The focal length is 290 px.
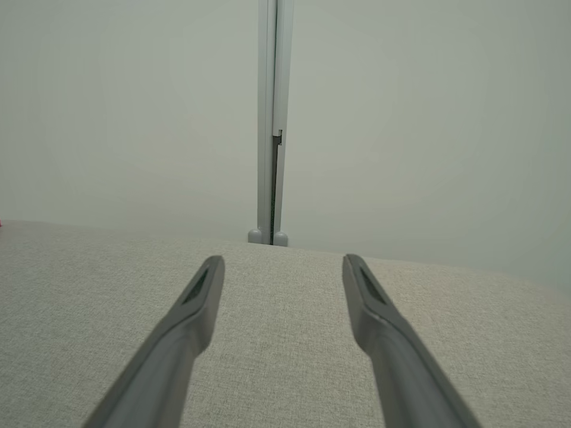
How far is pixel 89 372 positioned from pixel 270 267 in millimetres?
227

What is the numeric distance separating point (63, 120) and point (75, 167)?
0.417ft

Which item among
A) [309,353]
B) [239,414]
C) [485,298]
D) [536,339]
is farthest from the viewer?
[485,298]

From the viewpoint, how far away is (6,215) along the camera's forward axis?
2.992 ft

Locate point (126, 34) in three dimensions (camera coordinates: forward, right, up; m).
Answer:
(0.689, -0.367, 0.415)

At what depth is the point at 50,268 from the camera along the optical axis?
1.138 ft

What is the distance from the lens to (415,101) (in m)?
0.663

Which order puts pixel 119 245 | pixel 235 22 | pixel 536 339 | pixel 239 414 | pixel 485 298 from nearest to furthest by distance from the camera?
pixel 239 414 → pixel 536 339 → pixel 485 298 → pixel 119 245 → pixel 235 22

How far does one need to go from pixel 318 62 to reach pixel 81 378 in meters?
0.680

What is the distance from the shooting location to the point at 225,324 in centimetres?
27.6

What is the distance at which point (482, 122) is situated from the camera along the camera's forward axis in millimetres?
661

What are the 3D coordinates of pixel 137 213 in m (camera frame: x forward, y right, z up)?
(0.850, -0.434, 0.002)

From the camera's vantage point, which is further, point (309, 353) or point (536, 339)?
point (536, 339)

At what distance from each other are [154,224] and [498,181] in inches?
35.59

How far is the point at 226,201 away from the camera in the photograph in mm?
803

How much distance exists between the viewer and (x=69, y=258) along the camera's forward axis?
37.7 cm

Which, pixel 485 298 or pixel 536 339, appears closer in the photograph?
pixel 536 339

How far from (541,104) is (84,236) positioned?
3.034 ft

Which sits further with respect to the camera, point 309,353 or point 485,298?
point 485,298

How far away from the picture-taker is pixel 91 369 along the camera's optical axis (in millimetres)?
217

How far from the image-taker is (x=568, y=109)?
630 millimetres

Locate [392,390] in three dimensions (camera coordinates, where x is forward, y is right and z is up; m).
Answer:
(0.062, 0.024, -0.039)

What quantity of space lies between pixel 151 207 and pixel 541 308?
866mm
